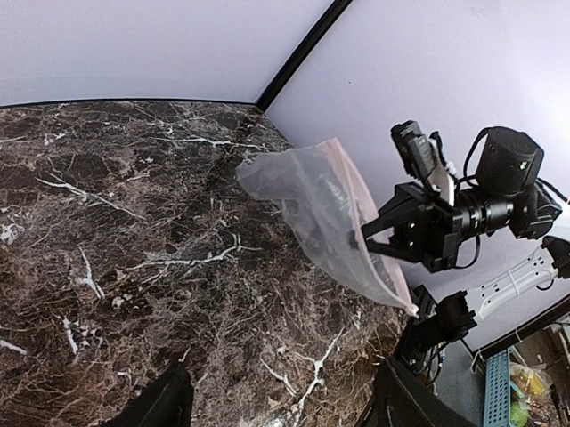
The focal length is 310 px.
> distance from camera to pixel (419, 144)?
~25.5cm
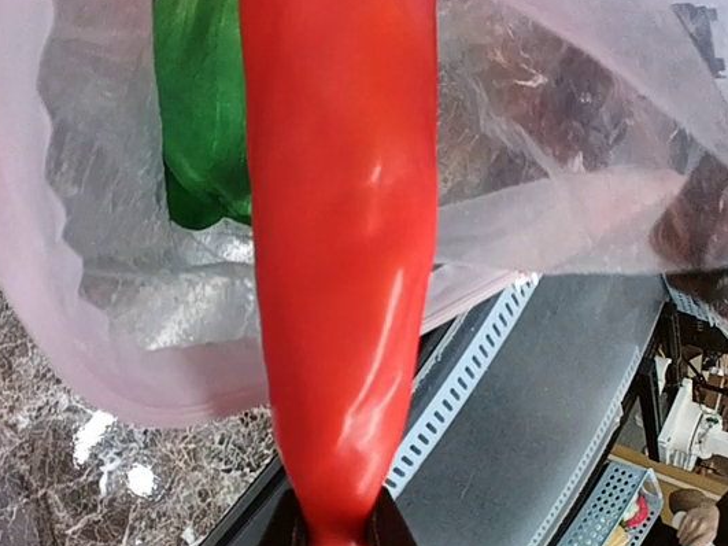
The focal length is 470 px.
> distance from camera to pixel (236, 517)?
~26.6cm
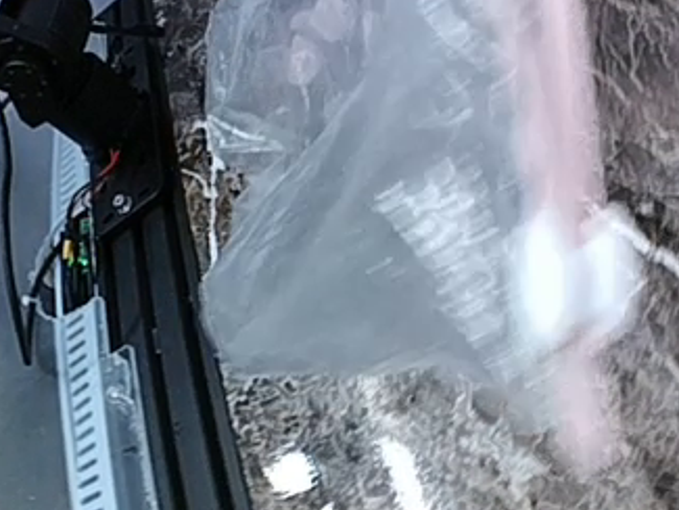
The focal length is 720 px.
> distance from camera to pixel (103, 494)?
~38.9cm
